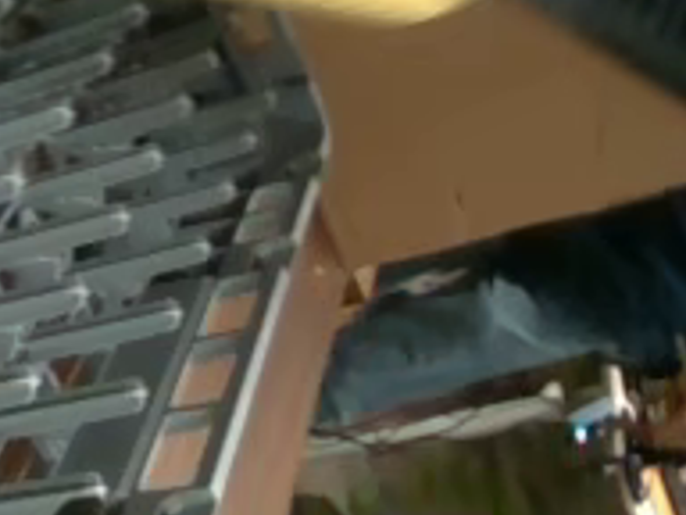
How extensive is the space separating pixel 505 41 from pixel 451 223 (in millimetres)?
170

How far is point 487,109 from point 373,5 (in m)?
0.704

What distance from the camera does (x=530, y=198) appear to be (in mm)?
940

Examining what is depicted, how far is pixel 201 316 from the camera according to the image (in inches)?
23.20

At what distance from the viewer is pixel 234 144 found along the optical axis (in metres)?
0.671

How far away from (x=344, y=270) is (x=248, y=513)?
323 millimetres

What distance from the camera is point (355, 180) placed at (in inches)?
37.19

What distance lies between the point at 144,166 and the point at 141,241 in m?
0.098

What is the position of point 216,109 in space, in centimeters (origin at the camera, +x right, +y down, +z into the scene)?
(-7.6, -8.8, 67.9)

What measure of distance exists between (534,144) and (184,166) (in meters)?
0.355

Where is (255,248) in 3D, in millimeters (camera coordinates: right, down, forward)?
(-49, -6, 633)

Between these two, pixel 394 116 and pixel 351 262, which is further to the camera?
pixel 351 262

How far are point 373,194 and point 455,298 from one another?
0.773 metres

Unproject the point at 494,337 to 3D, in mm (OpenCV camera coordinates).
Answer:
(210, 110, 1703)

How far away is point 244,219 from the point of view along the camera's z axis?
65.7 cm

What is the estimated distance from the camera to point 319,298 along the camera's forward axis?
921 mm

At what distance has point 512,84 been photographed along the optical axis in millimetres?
876

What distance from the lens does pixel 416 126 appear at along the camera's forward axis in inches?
35.81

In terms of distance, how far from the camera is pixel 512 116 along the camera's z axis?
0.894 m
